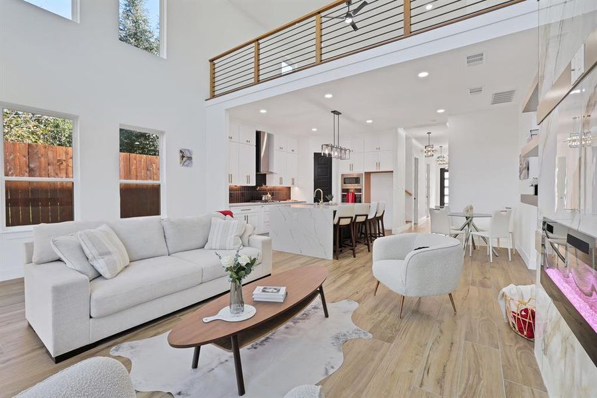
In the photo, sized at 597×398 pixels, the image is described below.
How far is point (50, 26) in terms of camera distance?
404 cm

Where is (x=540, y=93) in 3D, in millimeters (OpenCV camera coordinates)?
(1621, -708, 1899)

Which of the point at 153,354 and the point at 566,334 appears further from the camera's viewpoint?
the point at 153,354

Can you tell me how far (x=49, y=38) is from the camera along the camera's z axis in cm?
403

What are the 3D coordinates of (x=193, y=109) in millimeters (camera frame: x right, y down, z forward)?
(-2214, -1887, 5957)

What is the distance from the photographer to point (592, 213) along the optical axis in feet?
3.47

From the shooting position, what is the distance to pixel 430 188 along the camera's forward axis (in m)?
12.4

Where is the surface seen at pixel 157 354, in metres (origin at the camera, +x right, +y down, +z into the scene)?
(-1.04, 1.14, 2.09)

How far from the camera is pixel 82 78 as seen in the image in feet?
14.4

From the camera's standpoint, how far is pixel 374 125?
7.17m

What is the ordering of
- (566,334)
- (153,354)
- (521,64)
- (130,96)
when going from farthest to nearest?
(130,96) > (521,64) > (153,354) > (566,334)

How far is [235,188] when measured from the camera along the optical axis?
739 cm

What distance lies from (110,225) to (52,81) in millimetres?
2793

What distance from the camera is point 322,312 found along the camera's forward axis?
9.14 feet

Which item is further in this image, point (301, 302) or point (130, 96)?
point (130, 96)

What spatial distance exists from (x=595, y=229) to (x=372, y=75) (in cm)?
358

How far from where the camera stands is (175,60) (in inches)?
221

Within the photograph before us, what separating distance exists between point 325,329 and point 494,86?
4.48 m

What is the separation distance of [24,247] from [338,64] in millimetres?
4181

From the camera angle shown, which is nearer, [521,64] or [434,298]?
[434,298]

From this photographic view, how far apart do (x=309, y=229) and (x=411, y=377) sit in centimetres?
339

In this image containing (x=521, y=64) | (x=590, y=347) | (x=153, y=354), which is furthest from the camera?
(x=521, y=64)

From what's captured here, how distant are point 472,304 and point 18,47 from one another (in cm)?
641
